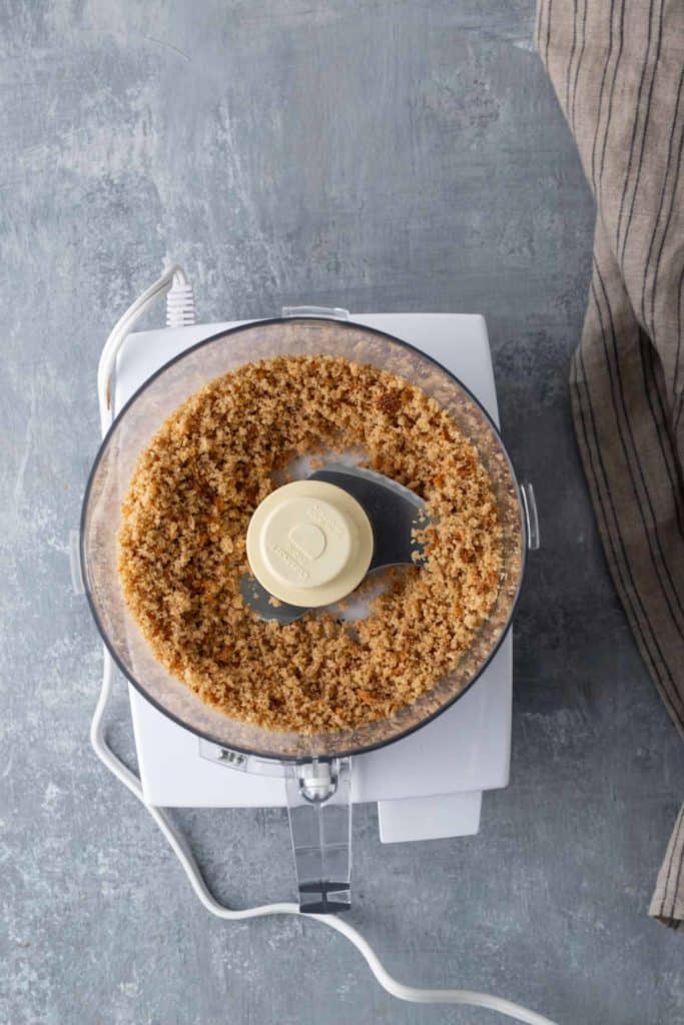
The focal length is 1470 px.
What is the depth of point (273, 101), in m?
0.884
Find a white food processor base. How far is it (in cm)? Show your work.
Location: (407, 765)
Endpoints: (353, 317), (386, 843)
Span in pixels = sqrt((386 - 353)**2 + (843 - 317)**2) = 527 px
True span ~ 27.6 cm
Distance from the camera = focal length * true span / span in pixels = 1470 * 27.6 / 527 = 77.0 cm
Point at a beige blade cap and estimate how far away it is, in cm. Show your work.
Location: (309, 544)
Endpoints: (248, 527), (371, 560)
Span in pixels = sqrt((371 - 248)**2 + (560 - 527)**2) = 127 px
True span ~ 6.1 cm
Distance from the camera = focal length * true span / span in pixels = 1470 * 6.1 / 127 = 70.6 cm
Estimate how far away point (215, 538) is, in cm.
72.5
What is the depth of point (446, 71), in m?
0.887
